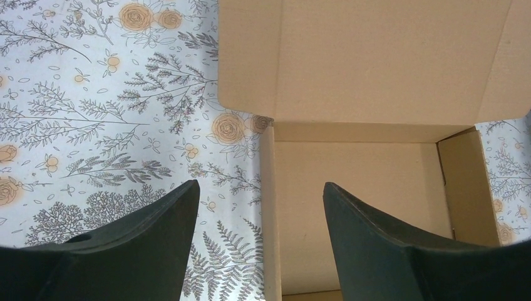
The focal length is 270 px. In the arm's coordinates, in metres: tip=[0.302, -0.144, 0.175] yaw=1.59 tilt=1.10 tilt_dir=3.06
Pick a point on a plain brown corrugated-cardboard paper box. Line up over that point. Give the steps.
Plain brown corrugated-cardboard paper box: at (375, 75)
Going straight down, the gripper lands at: (236, 200)
Gap right in the image ≈ 0.133 m
Gap up in the image ≈ 0.126 m
Image right, in the arm's axes = (cos(yaw), sin(yaw)) = (cos(1.59), sin(1.59)) = (-0.019, 1.000)
Image up, in the arm's axes = (-sin(yaw), cos(yaw)) = (-1.000, -0.019)
Move = gap right × image right + gap up × image up = 0.133 × (-0.019, 1.000) + 0.126 × (-1.000, -0.019) = (-0.129, 0.131) m
New position = tip + move = (0.302, -0.144) + (-0.129, 0.131) = (0.173, -0.013) m
Length of the move = √((-0.129)² + 0.131²) = 0.184 m
Lined up before the move (within 0.02 m)? 0.184 ≥ 0.02, so no
